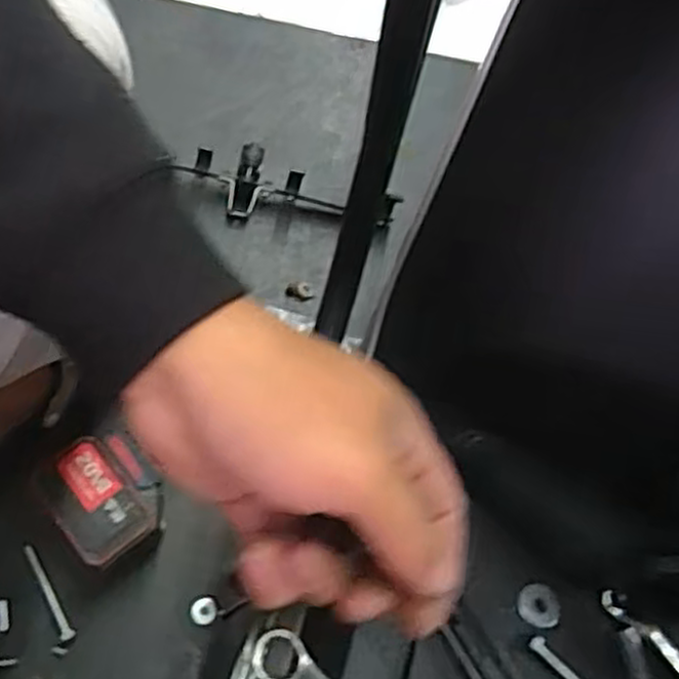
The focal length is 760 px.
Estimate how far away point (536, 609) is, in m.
0.42
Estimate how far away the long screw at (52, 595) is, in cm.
72.6
